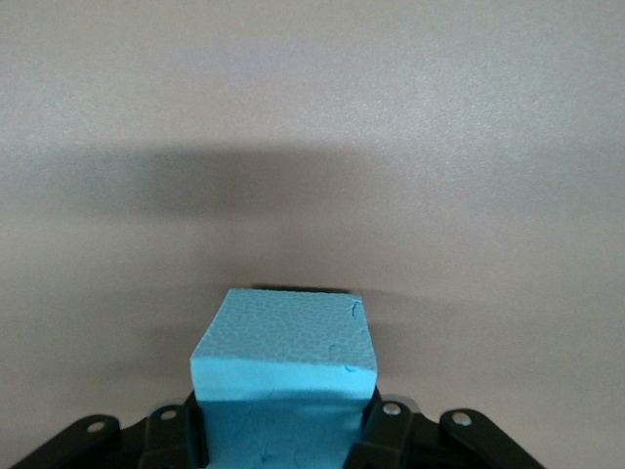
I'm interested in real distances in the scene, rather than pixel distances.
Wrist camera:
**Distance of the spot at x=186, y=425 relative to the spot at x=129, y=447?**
0.6 inches

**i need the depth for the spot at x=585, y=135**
6.3 inches

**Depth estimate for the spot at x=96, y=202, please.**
6.8 inches

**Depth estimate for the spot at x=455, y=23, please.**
5.9 inches

